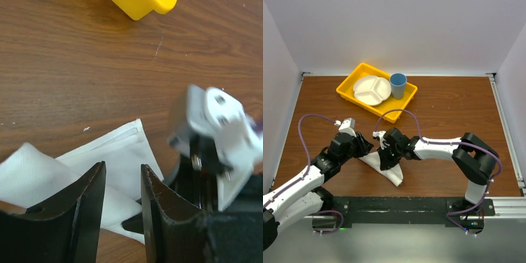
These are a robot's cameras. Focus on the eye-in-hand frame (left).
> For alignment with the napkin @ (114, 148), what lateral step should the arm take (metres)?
I'd say 0.015 m to the left.
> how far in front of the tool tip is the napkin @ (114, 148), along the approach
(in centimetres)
8.1 cm along the approach axis.
